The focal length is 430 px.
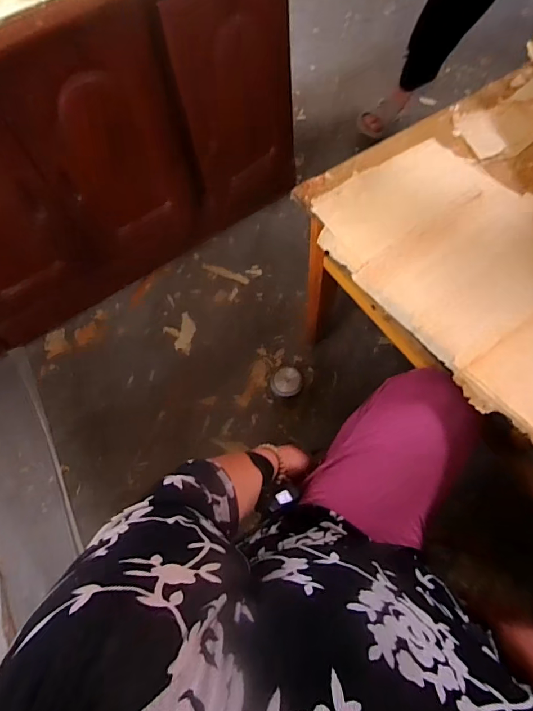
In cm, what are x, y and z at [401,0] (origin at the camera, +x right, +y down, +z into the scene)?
(60.1, -158.2, 186.1)

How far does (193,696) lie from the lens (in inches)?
7.25

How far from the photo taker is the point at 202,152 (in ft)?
3.312

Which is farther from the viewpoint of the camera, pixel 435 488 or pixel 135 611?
pixel 435 488

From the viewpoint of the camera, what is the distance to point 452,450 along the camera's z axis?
565mm

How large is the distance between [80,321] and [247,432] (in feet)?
1.916

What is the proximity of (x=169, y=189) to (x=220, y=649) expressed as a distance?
1064mm

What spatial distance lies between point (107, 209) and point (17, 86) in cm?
32.4

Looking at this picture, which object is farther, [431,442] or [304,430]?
[304,430]

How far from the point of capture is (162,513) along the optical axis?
1.225 ft

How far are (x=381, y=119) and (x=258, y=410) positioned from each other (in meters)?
1.037

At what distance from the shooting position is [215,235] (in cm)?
126.7

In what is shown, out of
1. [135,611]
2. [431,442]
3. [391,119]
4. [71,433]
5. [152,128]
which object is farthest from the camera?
[391,119]

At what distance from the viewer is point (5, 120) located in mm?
757

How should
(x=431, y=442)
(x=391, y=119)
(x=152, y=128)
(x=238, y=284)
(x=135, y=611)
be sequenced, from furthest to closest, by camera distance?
(x=391, y=119) → (x=238, y=284) → (x=152, y=128) → (x=431, y=442) → (x=135, y=611)

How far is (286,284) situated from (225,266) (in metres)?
0.217

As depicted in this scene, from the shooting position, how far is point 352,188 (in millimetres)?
694

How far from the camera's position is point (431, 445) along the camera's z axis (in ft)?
1.782

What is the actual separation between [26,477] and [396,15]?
87.86 inches

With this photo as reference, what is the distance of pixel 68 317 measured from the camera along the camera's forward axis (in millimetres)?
1192

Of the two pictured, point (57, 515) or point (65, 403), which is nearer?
point (57, 515)

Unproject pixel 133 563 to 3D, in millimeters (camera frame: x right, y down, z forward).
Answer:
(-82, 127, 266)

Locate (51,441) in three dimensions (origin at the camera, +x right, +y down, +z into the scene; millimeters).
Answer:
(-528, 209, 1052)
